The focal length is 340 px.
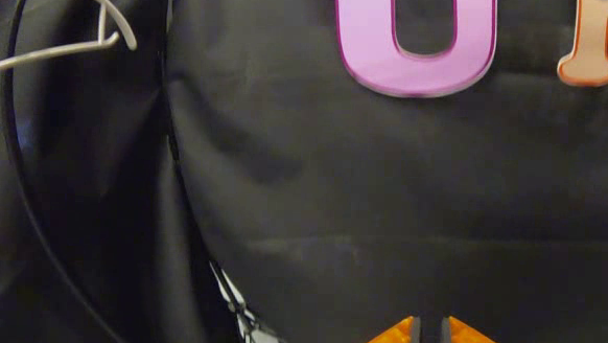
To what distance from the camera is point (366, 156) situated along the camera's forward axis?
0.545 metres

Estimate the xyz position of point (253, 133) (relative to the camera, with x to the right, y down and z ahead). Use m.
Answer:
(-0.095, -0.076, 0.604)

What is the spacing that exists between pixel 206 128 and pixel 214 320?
1.491 ft

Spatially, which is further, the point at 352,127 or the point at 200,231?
the point at 200,231

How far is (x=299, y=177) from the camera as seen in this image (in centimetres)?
58.7

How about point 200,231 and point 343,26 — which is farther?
point 200,231

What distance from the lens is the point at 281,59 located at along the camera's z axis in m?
0.561

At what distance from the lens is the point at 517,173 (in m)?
0.455

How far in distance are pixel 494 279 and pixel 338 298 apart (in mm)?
307

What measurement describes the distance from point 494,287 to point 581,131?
1.202 ft

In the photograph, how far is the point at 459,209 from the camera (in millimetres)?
504

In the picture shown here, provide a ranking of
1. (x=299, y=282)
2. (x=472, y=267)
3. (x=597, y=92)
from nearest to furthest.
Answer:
(x=597, y=92), (x=472, y=267), (x=299, y=282)

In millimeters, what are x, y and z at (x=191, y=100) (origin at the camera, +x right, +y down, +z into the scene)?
(-237, -153, 640)

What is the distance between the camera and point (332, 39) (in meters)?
0.525

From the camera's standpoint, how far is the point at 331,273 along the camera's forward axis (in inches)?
23.86

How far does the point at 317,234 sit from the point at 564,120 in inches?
18.90

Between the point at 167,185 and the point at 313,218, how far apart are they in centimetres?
32.1

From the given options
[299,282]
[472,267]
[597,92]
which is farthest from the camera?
[299,282]

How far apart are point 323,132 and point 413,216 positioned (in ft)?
0.729

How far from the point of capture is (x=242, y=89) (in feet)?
1.961

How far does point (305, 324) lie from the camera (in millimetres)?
683

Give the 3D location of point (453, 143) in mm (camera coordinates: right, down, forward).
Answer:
(235, -51, 488)

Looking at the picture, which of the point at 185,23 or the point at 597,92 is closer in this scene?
the point at 597,92
